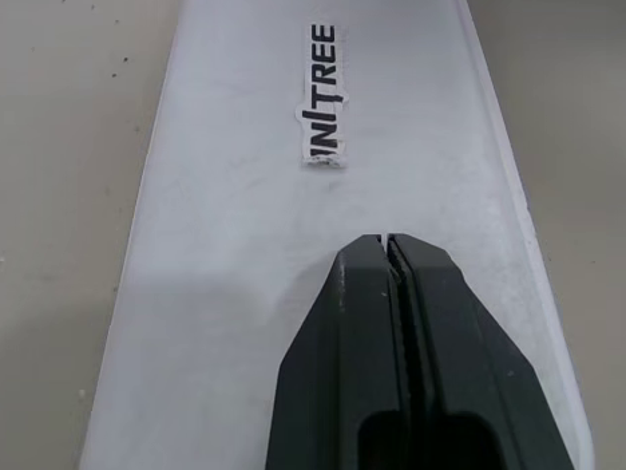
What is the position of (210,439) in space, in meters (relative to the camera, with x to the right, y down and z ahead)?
(-0.016, 0.033, 0.086)

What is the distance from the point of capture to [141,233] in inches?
4.33

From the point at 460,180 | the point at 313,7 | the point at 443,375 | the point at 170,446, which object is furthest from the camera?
the point at 313,7

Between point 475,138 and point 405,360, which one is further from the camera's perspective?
point 475,138

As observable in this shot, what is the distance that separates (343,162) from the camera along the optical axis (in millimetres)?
111

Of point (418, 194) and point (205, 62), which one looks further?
point (205, 62)

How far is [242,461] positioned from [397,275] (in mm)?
37

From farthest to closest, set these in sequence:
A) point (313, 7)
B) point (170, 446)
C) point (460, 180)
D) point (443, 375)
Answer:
point (313, 7) > point (460, 180) > point (170, 446) > point (443, 375)

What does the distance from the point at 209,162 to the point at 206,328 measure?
0.123 ft

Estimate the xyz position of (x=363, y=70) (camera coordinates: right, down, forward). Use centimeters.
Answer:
(1.2, -3.9, 12.4)

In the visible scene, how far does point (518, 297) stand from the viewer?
92 millimetres

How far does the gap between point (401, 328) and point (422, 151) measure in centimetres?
5.2

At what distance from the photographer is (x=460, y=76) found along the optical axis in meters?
0.12

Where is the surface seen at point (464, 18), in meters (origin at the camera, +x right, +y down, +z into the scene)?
(0.040, -0.058, 0.136)

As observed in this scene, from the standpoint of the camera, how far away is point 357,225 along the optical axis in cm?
10.3

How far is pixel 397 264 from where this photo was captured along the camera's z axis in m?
0.08

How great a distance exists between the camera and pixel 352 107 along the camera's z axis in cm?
11.8

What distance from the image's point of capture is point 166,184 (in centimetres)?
11.4

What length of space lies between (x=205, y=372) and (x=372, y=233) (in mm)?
39

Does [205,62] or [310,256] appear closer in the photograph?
[310,256]

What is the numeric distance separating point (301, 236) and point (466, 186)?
3.5cm

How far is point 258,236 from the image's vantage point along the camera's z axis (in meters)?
0.11
